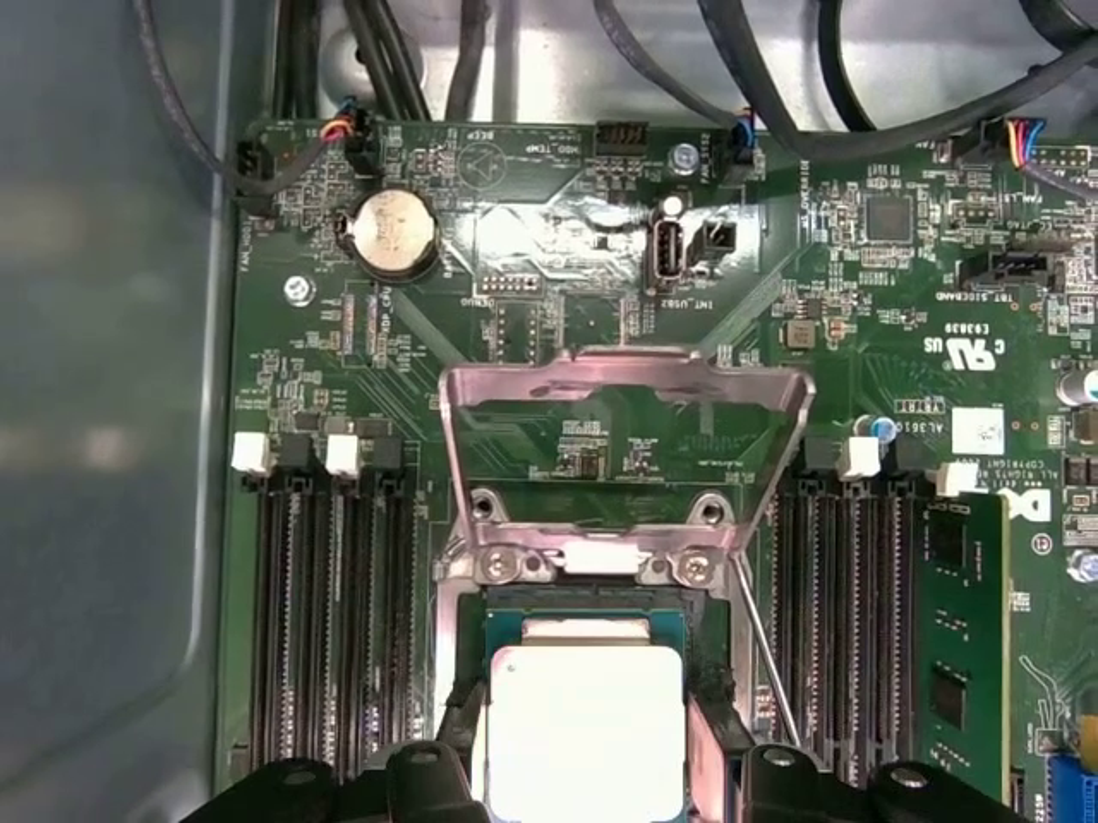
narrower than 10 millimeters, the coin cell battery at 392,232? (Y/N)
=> N
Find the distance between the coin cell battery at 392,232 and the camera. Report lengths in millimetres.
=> 163 millimeters
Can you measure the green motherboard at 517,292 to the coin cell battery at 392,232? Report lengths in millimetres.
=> 33 millimeters
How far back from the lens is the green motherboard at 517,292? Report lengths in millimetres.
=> 169 millimeters
